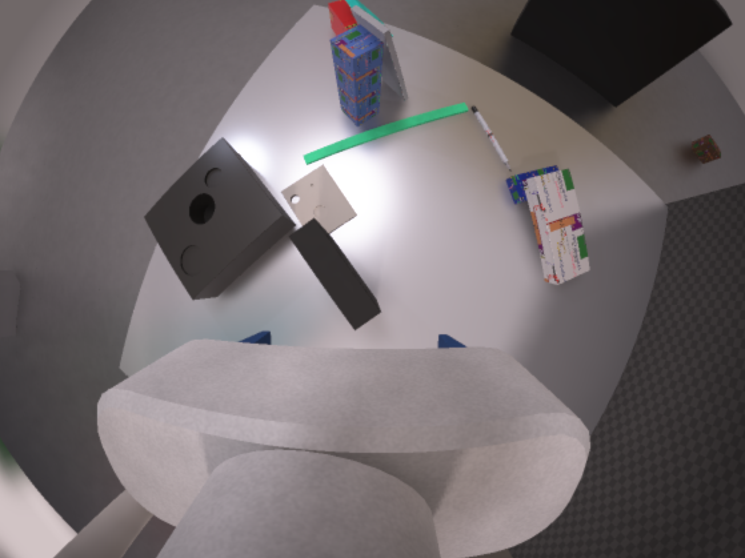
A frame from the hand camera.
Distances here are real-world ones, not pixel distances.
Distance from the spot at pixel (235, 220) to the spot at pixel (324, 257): 0.166 m
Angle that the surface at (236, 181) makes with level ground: 0 deg
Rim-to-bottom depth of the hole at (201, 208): 0.043 m
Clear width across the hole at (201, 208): 0.043 m
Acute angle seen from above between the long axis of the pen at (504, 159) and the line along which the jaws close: 64 deg
